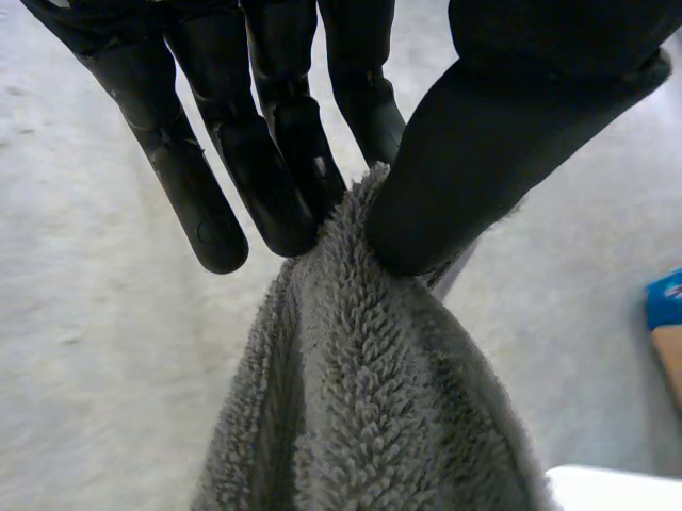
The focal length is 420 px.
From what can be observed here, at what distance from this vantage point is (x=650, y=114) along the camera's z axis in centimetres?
147.6

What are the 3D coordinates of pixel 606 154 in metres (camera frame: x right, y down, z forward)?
(0.817, -0.322, 1.280)

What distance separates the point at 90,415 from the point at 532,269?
930 mm

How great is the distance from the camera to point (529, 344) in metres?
0.94

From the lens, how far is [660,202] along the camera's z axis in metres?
1.37

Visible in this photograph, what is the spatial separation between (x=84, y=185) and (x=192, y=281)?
0.20 meters

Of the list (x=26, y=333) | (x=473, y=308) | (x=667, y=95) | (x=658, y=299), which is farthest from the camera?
(x=667, y=95)

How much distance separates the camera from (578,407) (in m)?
0.98

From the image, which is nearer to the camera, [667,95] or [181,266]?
[181,266]

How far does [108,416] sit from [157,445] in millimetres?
73

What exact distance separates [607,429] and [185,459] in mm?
980

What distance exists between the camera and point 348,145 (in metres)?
0.84

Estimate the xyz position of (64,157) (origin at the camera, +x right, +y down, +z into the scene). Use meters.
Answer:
(-0.396, -0.146, 0.592)

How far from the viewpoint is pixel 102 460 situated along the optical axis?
51.4cm

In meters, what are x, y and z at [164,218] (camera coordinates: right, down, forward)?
(-0.269, -0.061, 0.633)

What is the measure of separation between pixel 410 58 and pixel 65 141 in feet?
2.48

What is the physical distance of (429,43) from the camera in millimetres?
1036

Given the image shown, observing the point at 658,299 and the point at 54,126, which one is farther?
the point at 658,299

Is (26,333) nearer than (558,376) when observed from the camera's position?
Yes

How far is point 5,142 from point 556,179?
1.19 meters

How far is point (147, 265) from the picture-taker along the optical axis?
1.981 feet

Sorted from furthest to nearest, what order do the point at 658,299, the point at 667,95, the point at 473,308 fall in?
the point at 667,95, the point at 658,299, the point at 473,308

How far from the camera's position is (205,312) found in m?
0.62
